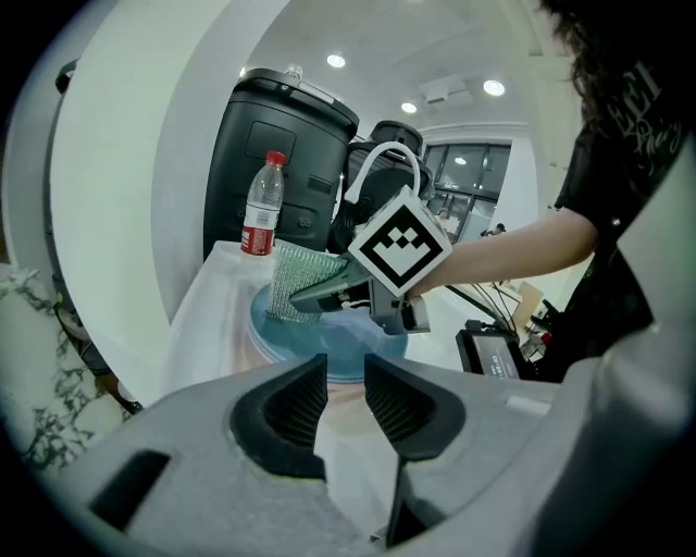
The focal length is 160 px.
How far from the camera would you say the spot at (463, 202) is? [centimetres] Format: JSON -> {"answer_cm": 435.5}
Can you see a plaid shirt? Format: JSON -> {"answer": false}
